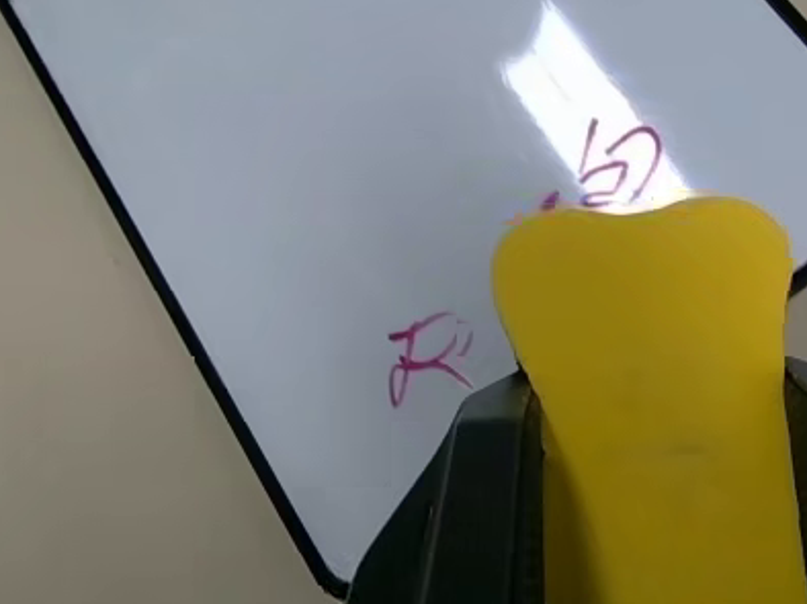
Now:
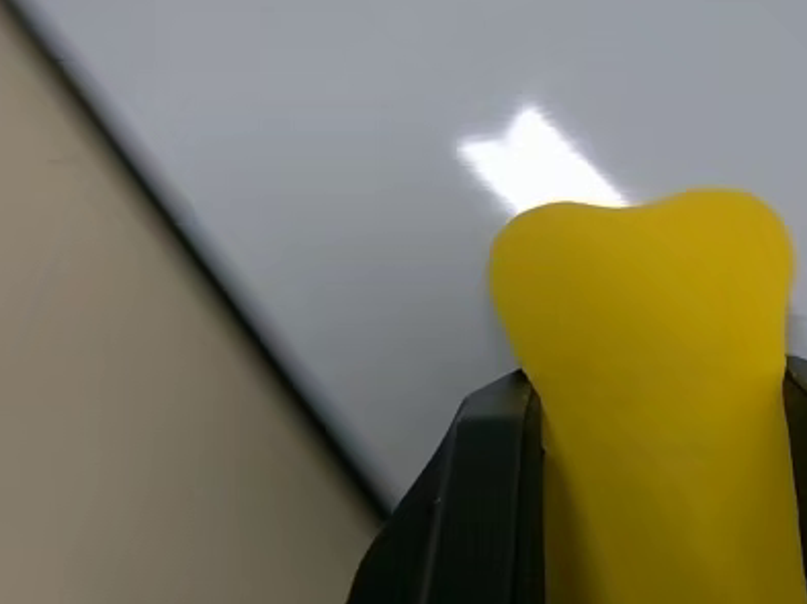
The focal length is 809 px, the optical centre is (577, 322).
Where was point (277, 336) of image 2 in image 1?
[214, 361]
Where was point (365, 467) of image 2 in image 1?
[250, 434]
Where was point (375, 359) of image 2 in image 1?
[260, 380]
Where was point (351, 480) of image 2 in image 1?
[243, 439]
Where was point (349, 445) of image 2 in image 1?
[243, 422]
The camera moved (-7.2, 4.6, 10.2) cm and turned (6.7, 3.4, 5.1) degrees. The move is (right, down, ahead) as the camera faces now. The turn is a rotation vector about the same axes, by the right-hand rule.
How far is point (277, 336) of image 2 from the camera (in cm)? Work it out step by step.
Same point in image 1: (214, 361)
Lens distortion: small
With the camera's turn undone = (214, 361) rotated by (-6.7, -3.4, -5.1) degrees = (158, 495)
Disparity in y = 495 - 336 = 159 px
Pixels from centre = 495 - 322 = 173 px
Depth = (focal length · move down - pixels from centre · move ahead) / disparity = (809 · 4.6 - 173 · 10.2) / 159 = (3721.4 - 1764.6) / 159 = 1956.8 / 159 = 12.3 cm
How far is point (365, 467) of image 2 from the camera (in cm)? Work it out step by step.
Same point in image 1: (250, 434)
Lens distortion: small
With the camera's turn undone = (250, 434) rotated by (-6.7, -3.4, -5.1) degrees = (200, 569)
Disparity in x = 200 - 365 = -165 px
Pixels from centre = 200 - 577 = -377 px
Depth = (focal length · move right - pixels from centre · move ahead) / disparity = (809 · (-7.2) - (-377) · 10.2) / (-165) = (-5824.8 - (-3845.4)) / (-165) = -1979.4 / (-165) = 12.0 cm
